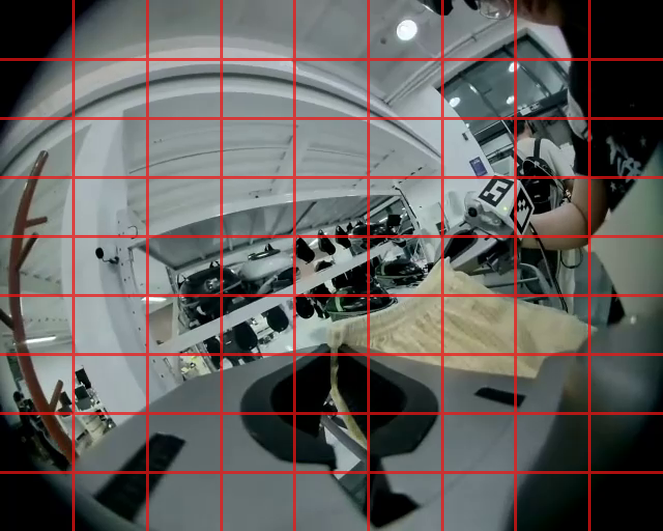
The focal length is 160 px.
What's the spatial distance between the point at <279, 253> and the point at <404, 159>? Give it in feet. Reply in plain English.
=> Between the point at <279, 253> and the point at <404, 159>, the distance is 11.4 feet.
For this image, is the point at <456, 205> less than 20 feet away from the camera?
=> Yes.
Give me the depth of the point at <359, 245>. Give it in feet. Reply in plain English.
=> The range from the camera to the point at <359, 245> is 4.4 feet.
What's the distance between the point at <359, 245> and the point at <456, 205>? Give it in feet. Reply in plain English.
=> The straight-line distance between the point at <359, 245> and the point at <456, 205> is 12.0 feet.
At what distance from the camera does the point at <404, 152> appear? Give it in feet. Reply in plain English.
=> The photo places the point at <404, 152> at a depth of 6.7 feet.
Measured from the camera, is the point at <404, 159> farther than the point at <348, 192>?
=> Yes.
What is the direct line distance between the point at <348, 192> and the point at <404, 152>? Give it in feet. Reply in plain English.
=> The estimated distance from the point at <404, 152> to the point at <348, 192> is 6.6 feet.
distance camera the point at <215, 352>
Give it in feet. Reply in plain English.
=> The range from the camera to the point at <215, 352> is 2.8 feet.
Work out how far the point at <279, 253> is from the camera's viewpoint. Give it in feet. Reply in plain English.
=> The estimated depth of the point at <279, 253> from the camera is 2.7 feet.
